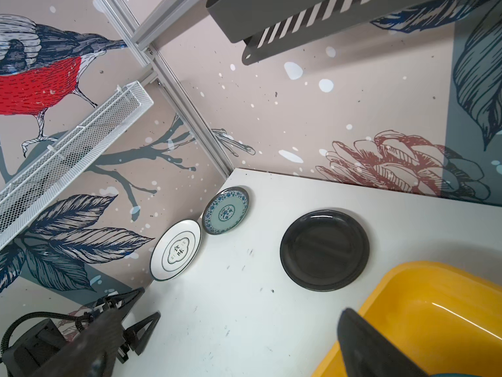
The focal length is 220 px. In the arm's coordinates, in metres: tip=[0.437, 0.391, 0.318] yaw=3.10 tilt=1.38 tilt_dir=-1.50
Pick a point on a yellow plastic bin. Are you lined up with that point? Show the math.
Yellow plastic bin: pixel (460, 325)
Where the gripper would land if lowered straight down: below the image
Gap right in the image ≈ 0.148 m
Gap up in the image ≈ 0.069 m
Image right, in the arm's axes = (cos(yaw), sin(yaw)) = (cos(3.10), sin(3.10)) = (-0.999, 0.042)
Image up, in the arm's axes = (-sin(yaw), cos(yaw)) = (-0.042, -0.999)
Move = gap right · image right + gap up · image up = 0.148 · (-0.999, 0.042) + 0.069 · (-0.042, -0.999) = (-0.151, -0.063) m
Goal = tip + move = (0.437, 0.391) + (-0.151, -0.063) = (0.286, 0.328) m
Length of the move = √((-0.151)² + (-0.063)²) = 0.164 m
Lined up (within 0.02 m)? 0.164 ≥ 0.02, so no
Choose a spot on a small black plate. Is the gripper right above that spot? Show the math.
Small black plate: pixel (325, 249)
Where the gripper would land if lowered straight down: below the image
Gap right in the image ≈ 0.037 m
Gap up in the image ≈ 0.211 m
Image right, in the arm's axes = (cos(yaw), sin(yaw)) = (cos(3.10), sin(3.10)) = (-0.999, 0.042)
Image up, in the arm's axes = (-sin(yaw), cos(yaw)) = (-0.042, -0.999)
Move = gap right · image right + gap up · image up = 0.037 · (-0.999, 0.042) + 0.211 · (-0.042, -0.999) = (-0.046, -0.209) m
Goal = tip + move = (0.437, 0.391) + (-0.046, -0.209) = (0.391, 0.182) m
Length of the move = √((-0.046)² + (-0.209)²) = 0.214 m
Lined up (within 0.02 m)? 0.214 ≥ 0.02, so no
